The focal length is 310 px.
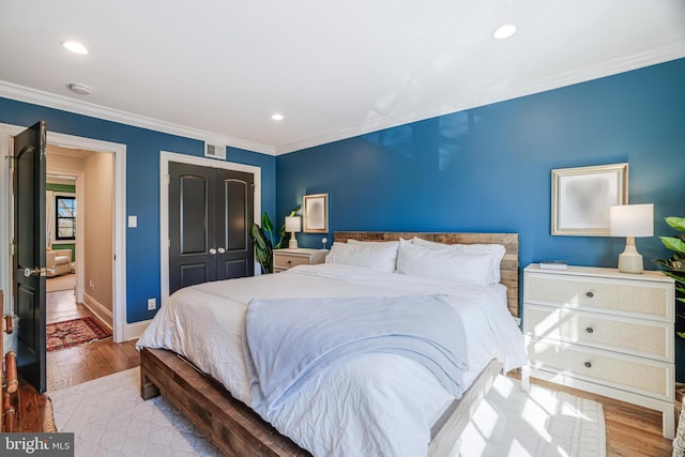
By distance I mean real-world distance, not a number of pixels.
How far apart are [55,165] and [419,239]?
5447 millimetres

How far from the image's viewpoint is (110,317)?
391 cm

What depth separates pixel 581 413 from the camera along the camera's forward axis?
2.09m

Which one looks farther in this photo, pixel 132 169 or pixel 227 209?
pixel 227 209

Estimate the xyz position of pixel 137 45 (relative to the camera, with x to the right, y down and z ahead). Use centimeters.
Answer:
(-142, -127, 215)

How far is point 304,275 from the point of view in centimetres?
289

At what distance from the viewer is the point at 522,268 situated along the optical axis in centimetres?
280

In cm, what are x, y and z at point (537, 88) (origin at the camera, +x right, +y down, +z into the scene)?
(168, -121, 268)

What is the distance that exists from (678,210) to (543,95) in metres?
1.30

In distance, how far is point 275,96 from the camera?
3037 mm

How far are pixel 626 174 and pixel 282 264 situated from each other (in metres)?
3.67

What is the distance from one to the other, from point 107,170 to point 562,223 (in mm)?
5051

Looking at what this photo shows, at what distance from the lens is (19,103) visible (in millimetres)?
2844

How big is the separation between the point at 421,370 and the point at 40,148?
9.94 ft

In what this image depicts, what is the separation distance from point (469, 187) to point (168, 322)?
9.41 feet

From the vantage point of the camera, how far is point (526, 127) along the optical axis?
2.77 meters

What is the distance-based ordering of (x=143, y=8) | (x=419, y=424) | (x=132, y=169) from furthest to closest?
(x=132, y=169) → (x=143, y=8) → (x=419, y=424)

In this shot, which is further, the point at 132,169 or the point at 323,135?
the point at 323,135

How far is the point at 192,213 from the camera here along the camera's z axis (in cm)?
409

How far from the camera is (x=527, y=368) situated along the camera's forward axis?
2.36 metres

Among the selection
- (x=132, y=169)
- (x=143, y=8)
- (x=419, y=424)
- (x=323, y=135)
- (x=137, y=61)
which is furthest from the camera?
(x=323, y=135)

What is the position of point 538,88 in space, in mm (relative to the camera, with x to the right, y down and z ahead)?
(1690, -1206, 2672)

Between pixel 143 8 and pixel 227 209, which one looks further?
pixel 227 209
